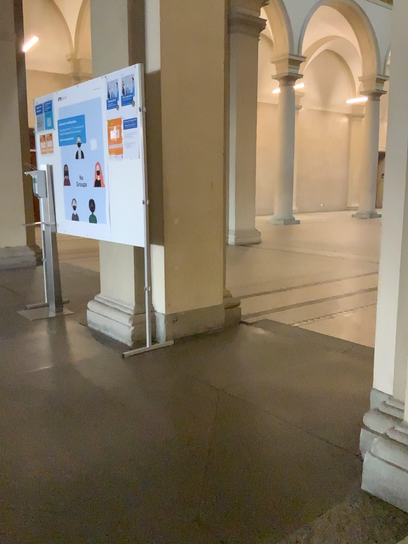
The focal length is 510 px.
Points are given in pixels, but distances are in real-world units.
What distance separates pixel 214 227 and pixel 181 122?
2.72 feet

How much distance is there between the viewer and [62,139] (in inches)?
167

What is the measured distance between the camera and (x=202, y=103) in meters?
3.69

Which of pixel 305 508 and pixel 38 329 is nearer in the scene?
pixel 305 508

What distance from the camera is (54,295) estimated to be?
15.3 feet

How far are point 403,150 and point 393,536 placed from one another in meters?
1.46

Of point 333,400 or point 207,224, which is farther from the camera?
point 207,224

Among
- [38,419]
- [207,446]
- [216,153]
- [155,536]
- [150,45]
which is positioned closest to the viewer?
[155,536]

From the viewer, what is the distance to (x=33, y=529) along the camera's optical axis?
1.74 meters

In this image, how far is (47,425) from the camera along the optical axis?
2.49 m

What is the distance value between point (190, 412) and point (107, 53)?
2673 millimetres

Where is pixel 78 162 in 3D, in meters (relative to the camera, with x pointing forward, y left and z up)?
(4.12, 1.02, 0.89)

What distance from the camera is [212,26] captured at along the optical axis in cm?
363

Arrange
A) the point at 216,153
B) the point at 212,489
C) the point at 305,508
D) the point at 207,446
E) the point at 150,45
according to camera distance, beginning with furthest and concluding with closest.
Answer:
the point at 216,153
the point at 150,45
the point at 207,446
the point at 212,489
the point at 305,508

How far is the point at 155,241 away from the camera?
3.78 meters

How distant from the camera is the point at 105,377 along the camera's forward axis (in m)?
3.10

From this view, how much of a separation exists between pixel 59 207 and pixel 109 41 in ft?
4.71

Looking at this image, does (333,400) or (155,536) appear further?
(333,400)

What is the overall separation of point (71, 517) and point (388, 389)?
1318 millimetres

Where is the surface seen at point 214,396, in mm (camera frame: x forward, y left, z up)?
(2826, -59, -687)

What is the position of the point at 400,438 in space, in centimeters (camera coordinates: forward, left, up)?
(185, -71, -61)

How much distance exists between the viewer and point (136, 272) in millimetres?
3659

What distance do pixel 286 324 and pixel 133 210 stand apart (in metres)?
1.56
